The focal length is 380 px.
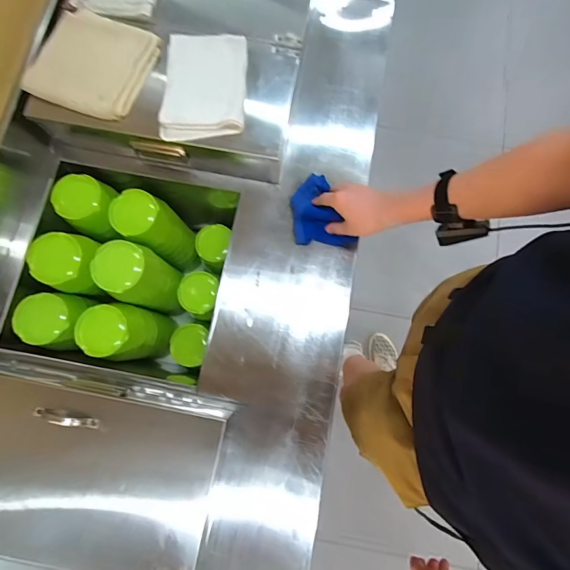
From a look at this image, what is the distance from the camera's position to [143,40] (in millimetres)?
638

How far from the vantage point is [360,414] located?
66.3 centimetres

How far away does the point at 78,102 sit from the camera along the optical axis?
2.051ft

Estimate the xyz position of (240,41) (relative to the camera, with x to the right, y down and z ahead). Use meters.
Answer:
(-0.077, -0.424, 0.642)

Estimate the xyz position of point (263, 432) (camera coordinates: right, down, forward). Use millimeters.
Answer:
(-36, 243, 650)

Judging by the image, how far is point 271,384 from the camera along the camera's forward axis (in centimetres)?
66.4

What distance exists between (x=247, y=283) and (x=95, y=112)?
0.390 metres

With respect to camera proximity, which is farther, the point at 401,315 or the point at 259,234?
the point at 401,315

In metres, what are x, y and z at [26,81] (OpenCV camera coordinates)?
(-0.424, -0.335, 0.615)

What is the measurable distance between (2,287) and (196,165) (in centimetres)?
48.3

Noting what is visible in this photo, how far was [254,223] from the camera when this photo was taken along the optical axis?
2.387 ft

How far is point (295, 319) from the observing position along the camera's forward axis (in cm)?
71.1

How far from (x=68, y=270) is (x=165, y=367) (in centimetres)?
39.0

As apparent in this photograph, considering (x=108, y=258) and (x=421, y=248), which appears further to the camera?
(x=421, y=248)

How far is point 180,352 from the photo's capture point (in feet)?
2.776

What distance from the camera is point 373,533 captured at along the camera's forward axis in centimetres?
143.1

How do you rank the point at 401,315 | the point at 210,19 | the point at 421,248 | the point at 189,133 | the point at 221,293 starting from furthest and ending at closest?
the point at 210,19, the point at 401,315, the point at 421,248, the point at 221,293, the point at 189,133

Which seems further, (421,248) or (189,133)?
(421,248)

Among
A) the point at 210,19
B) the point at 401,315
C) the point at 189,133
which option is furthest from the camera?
the point at 210,19

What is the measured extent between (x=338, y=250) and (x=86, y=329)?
0.476m

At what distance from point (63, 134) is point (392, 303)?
46.42 inches

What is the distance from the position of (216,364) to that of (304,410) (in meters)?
0.170

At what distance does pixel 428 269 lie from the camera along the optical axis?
137.0 centimetres
